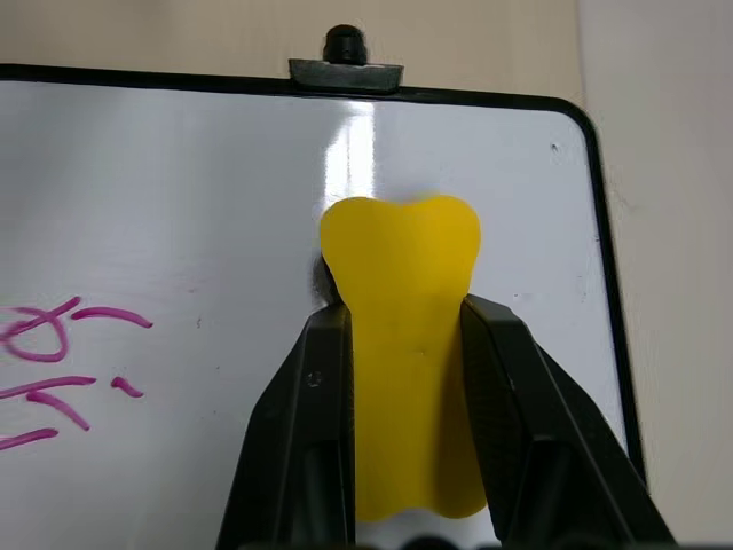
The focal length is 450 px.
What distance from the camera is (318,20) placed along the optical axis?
129 mm

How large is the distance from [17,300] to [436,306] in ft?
0.311

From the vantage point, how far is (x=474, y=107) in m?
0.127

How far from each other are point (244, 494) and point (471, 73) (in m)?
0.123

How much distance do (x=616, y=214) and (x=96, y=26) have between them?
6.00 inches

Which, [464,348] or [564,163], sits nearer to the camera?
[464,348]

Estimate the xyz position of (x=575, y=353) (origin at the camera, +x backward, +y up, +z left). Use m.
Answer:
(-0.117, -0.020, -0.056)

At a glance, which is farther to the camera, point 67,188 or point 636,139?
point 636,139

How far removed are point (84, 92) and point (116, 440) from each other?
8.6 cm

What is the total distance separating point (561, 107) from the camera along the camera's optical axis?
13.2 centimetres

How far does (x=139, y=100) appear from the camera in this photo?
0.377 ft

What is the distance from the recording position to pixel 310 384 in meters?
0.070

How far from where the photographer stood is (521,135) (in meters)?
0.127

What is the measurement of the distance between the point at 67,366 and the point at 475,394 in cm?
9.0

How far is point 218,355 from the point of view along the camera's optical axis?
10.6 cm

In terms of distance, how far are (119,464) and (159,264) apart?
0.151 ft

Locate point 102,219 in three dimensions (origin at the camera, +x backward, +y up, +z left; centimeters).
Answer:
(-10.8, 1.4, 6.2)

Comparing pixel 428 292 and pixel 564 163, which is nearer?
pixel 428 292

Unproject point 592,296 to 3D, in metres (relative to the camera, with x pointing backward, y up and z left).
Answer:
(-0.121, -0.006, -0.062)

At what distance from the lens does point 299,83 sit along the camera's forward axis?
0.120m

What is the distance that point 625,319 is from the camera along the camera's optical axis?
4.80 inches
